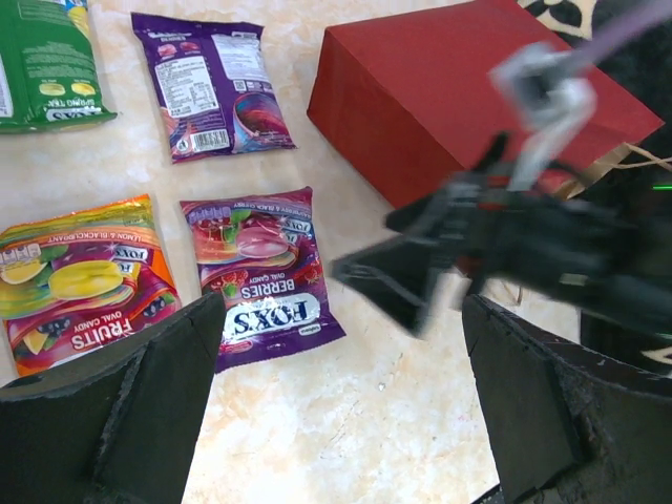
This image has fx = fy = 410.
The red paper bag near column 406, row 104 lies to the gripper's right.
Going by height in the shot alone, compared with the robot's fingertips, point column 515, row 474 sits lower.
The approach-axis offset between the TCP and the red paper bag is 26 cm.
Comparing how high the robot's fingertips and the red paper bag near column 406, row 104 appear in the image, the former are lower.
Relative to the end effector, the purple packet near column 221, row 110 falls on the left.
